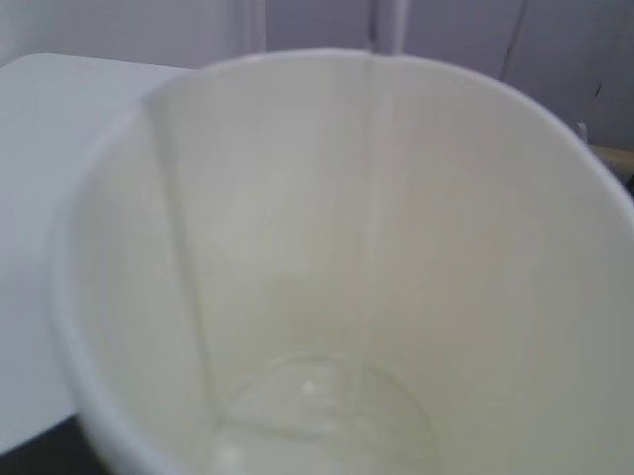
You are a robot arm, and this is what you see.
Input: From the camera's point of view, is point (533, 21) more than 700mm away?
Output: yes
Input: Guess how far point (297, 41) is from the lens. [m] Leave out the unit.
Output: 1.392
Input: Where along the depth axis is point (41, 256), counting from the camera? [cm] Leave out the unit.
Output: 33.3
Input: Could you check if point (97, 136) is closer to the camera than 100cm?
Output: yes
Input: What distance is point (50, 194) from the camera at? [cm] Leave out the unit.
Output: 38.6
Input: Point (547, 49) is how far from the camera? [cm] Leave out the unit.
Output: 137.3
